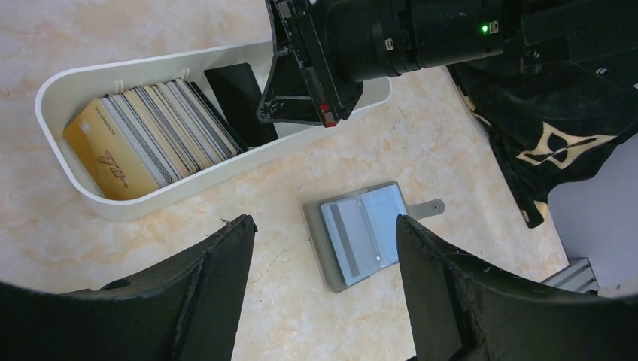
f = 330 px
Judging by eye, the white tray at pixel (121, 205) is 0.224 meters from the camera.
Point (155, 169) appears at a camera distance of 0.252 meters.
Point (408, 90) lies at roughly 0.549 meters from the camera.
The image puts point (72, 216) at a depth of 0.261 meters.
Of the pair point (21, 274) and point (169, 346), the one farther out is point (21, 274).
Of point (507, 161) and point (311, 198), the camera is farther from point (507, 161).
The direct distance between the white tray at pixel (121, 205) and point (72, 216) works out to 0.075 meters.
